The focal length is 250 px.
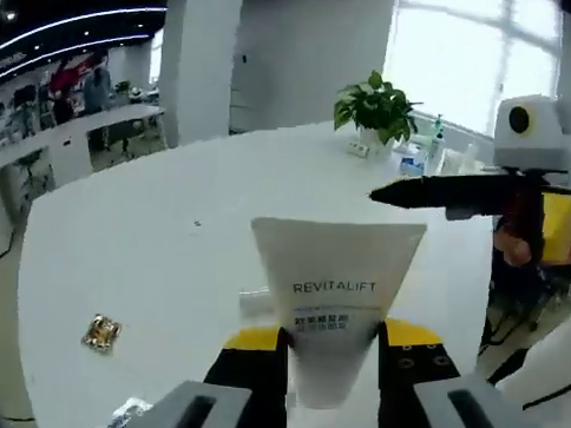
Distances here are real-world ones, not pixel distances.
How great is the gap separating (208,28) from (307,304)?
9.417ft

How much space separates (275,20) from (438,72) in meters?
2.175

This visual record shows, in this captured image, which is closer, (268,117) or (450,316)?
(450,316)

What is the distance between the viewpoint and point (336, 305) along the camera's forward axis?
0.089m

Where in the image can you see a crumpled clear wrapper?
(115, 427)

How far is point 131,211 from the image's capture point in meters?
0.555

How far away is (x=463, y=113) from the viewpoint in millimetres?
1734

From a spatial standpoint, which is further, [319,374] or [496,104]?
[496,104]

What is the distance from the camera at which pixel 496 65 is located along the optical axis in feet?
4.360

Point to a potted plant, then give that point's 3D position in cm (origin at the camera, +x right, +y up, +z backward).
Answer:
[376, 106], at (35.9, 44.0, -89.7)

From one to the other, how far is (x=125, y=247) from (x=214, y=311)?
0.259 metres

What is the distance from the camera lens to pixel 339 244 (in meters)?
0.077

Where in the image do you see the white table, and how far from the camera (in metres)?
[174, 230], 0.508 metres

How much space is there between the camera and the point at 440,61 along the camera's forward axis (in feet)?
5.503

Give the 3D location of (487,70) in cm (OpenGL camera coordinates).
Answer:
(176.2, 133.2, -140.5)

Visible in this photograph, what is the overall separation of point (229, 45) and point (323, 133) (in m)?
1.899

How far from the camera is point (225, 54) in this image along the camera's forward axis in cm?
232.0

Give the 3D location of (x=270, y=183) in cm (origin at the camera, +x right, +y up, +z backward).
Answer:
(-4.4, 9.0, -73.5)

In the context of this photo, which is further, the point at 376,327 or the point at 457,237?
the point at 457,237

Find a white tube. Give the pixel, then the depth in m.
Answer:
[339,277], 0.082 m

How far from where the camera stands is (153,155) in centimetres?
90.9
